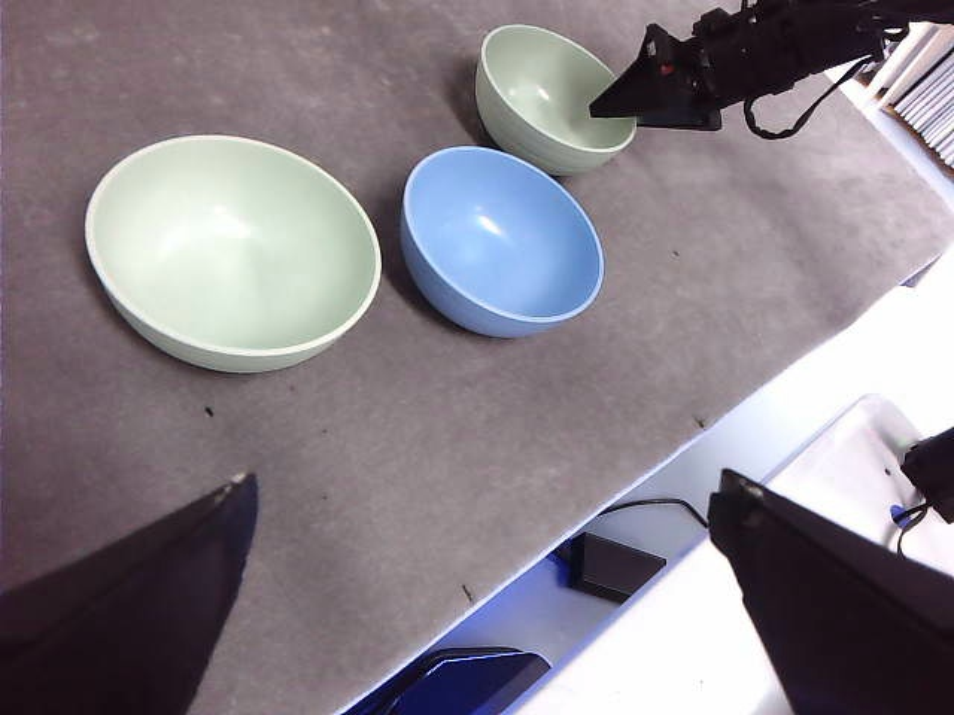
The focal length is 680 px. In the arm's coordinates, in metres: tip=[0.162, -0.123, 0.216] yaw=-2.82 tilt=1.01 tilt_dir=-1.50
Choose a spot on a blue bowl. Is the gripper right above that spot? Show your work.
Blue bowl: pixel (501, 249)
Where the gripper would land: (304, 681)
Offset right in the image ≈ 0.093 m
Offset up in the image ≈ 0.285 m
Image right, in the arm's axes = (cos(yaw), sin(yaw)) = (cos(-2.82), sin(-2.82)) = (-0.949, -0.316)
Image up, in the arm's axes = (-sin(yaw), cos(yaw)) = (0.316, -0.949)
Move = offset right × image right + offset up × image up = 0.093 × (-0.949, -0.316) + 0.285 × (0.316, -0.949) = (0.002, -0.300) m
Target = tip + move = (0.162, -0.123) + (0.002, -0.300) = (0.164, -0.423) m
Distance to move = √(0.002² + (-0.300)²) = 0.300 m
Lined up (within 0.02 m)? 0.300 ≥ 0.02, so no
